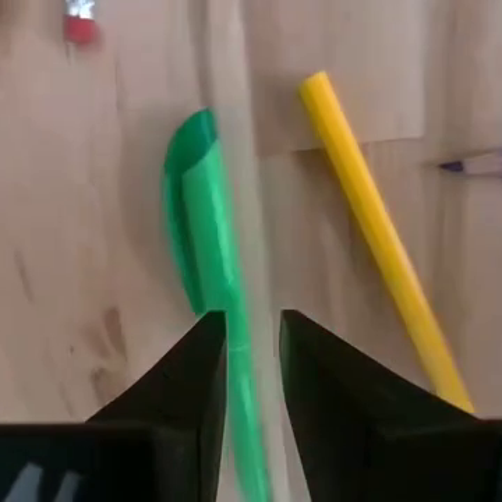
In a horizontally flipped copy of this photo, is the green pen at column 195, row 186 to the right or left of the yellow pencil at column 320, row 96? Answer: right
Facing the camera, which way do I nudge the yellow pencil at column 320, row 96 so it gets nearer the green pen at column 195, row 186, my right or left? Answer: right
